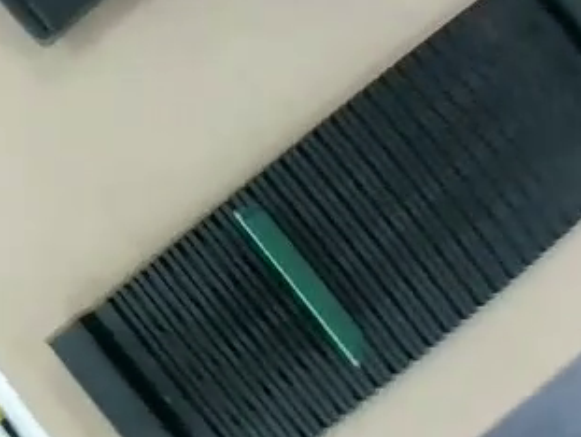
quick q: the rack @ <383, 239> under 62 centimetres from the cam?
Yes.
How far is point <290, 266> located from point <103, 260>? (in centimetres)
14.5
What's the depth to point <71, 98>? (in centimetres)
49.8
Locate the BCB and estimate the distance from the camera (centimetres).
<299, 282>, 44.8 centimetres
